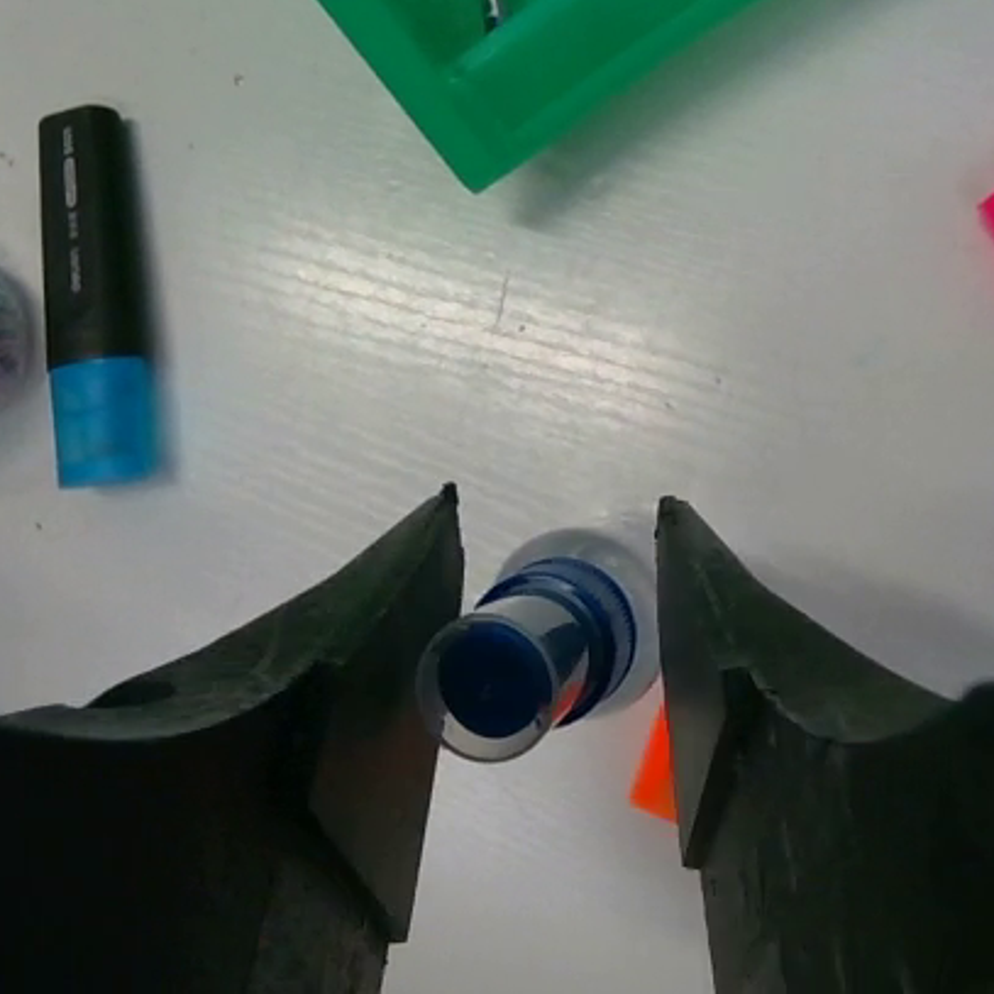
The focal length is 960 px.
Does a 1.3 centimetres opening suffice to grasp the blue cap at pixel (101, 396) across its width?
No
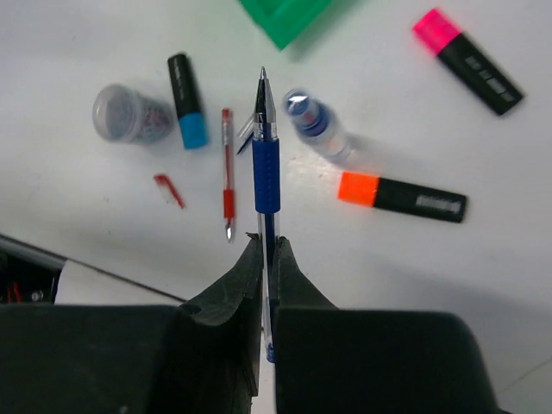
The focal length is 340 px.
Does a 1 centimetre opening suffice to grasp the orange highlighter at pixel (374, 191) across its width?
No
